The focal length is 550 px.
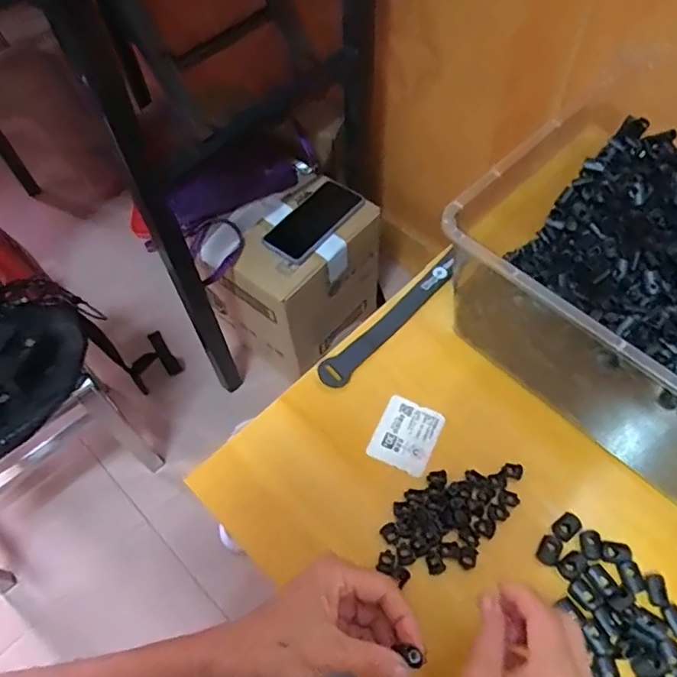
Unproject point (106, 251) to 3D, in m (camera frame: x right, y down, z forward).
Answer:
(-0.544, -0.204, 1.297)

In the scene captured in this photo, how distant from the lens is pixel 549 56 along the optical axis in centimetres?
77.9

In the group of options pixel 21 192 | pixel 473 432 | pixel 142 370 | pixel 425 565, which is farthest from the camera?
pixel 21 192

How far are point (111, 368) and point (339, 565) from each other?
2.685 feet

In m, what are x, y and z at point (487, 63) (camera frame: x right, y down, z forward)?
(0.210, -0.389, 0.781)

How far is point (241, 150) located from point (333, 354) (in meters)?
0.417

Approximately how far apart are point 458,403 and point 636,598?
19.1cm

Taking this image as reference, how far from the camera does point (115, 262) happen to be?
130.3 cm

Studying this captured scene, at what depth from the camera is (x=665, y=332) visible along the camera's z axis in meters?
0.452

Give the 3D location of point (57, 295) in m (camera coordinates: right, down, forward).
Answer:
(-0.413, -0.063, 0.812)

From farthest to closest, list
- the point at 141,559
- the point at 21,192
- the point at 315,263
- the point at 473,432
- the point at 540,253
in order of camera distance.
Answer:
the point at 21,192 > the point at 141,559 > the point at 315,263 > the point at 540,253 > the point at 473,432

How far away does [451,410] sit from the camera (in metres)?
0.481

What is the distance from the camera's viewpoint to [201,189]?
79.8 centimetres

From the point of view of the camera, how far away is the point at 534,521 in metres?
0.418

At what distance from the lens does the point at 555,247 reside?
0.526m

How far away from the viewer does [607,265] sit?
507mm

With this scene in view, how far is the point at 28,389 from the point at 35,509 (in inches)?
15.25

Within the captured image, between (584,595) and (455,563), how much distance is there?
0.295 feet

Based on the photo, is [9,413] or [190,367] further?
[190,367]

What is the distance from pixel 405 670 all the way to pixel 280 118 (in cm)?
67.3

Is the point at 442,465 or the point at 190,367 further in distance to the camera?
the point at 190,367

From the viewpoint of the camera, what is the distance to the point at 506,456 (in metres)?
0.450

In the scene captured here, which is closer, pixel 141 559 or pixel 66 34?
pixel 66 34
